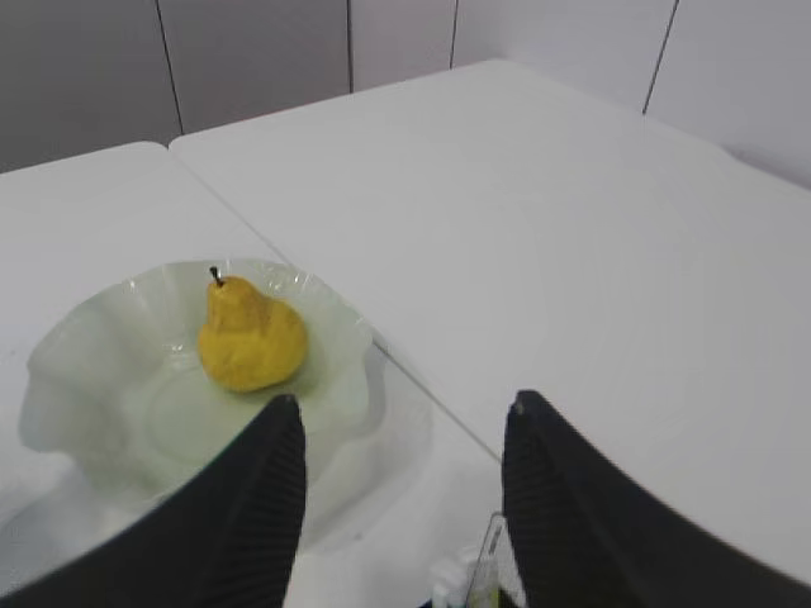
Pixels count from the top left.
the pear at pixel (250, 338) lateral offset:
left 9.7 cm
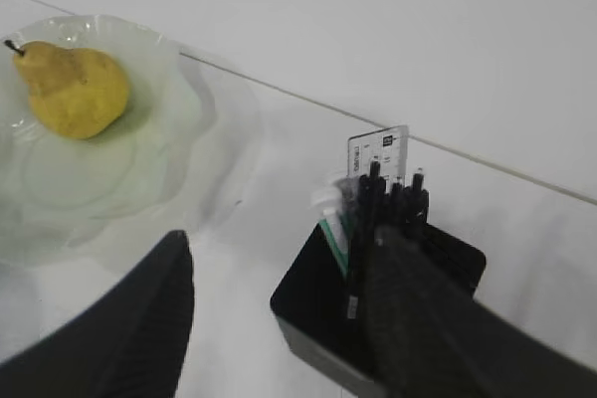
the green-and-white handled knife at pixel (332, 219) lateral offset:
right 2.7 cm
